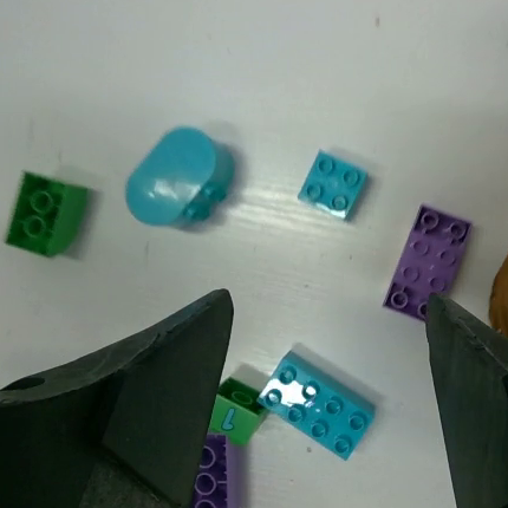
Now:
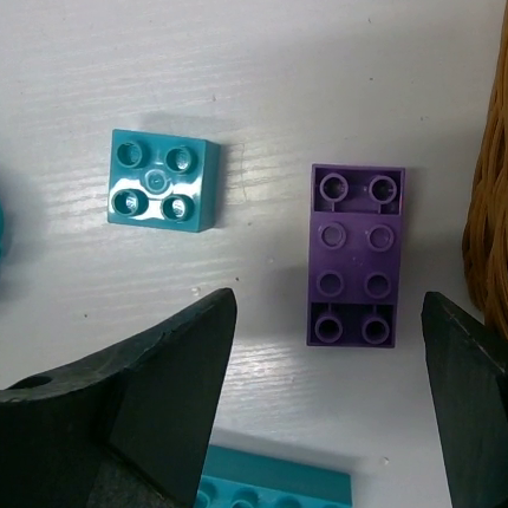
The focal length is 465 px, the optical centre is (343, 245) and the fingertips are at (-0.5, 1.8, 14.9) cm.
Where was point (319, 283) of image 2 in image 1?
[402, 271]
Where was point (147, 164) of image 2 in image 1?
[331, 174]
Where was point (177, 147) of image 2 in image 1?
[351, 170]
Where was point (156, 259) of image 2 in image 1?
[311, 228]
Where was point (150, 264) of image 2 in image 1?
[307, 229]
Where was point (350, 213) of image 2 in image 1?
[433, 238]
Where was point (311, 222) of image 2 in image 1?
[409, 235]
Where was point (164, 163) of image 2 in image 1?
[341, 176]
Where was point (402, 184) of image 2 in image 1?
[468, 232]
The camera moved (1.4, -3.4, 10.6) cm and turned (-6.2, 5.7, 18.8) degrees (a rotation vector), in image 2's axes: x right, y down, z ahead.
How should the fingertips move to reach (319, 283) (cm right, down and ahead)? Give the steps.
Same point in image 1: (402, 271)
Lens distortion: small
Without the rotation = (402, 271) rotated by (6.2, -5.7, -18.8) degrees = (353, 209)
Parallax in y = 209 − 283 = -74 px
Pixels from centre = 209 − 245 = -36 px
Depth = (focal length × move down − pixels from centre × move ahead) / parallax = (465 × (-3.4) − (-36) × 10.6) / (-74) = (-1581 − (-381.6)) / (-74) = -1199.4 / (-74) = 16.2 cm
Right of the camera = (x − centre x) × depth / focal length = (319 − 343) × 16.2 / 465 = -0.8 cm
Down from the camera = (y − centre y) × depth / focal length = (283 − 245) × 16.2 / 465 = 1.3 cm
From the fingertips = (right, down, depth) − fingertips = (-0.8, 1.3, 16.2) − (-0.5, 1.8, 14.9) = (-0.3, -0.5, 1.3) cm
Between the fingers? maybe
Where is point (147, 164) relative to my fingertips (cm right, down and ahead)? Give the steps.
Same point in image 1: (331, 174)
Lens distortion: small
Without the rotation = (331, 174) rotated by (6.2, -5.7, -18.8) degrees = (253, 137)
Parallax in x = 253 − 147 = 106 px
Pixels from centre = 253 − 343 = -90 px
Depth = (focal length × move right − pixels from centre × move ahead) / parallax = (465 × 1.4 − (-90) × 10.6) / 106 = (651 − (-954)) / 106 = 1605 / 106 = 15.1 cm
Right of the camera = (x − centre x) × depth / focal length = (147 − 343) × 15.1 / 465 = -6.4 cm
Down from the camera = (y − centre y) × depth / focal length = (164 − 245) × 15.1 / 465 = -2.6 cm
From the fingertips = (right, down, depth) − fingertips = (-6.4, -2.6, 15.1) − (-0.5, 1.8, 14.9) = (-5.9, -4.4, 0.2) cm
Between the fingers? no
